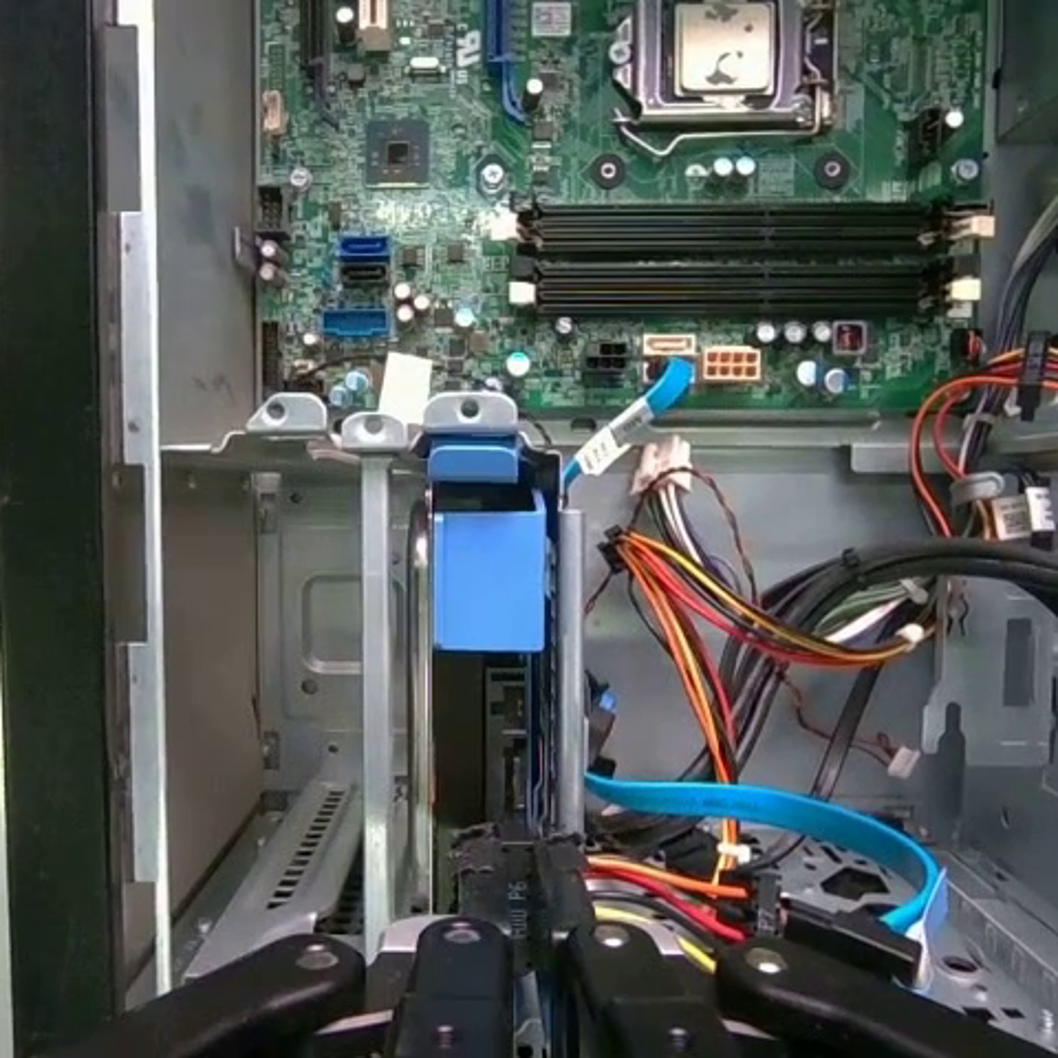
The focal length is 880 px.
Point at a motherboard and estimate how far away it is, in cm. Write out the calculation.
Position in the image: (538, 197)
Endpoints: (256, 208), (984, 208)
Apparent size = 984 - 256 = 728 px
Physical size: about 24.0 cm
Distance = focal length * physical size / apparent size = 880 * 24.0 / 728 = 29.0 cm
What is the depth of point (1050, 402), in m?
0.259
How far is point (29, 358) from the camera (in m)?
0.149
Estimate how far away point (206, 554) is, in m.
0.259
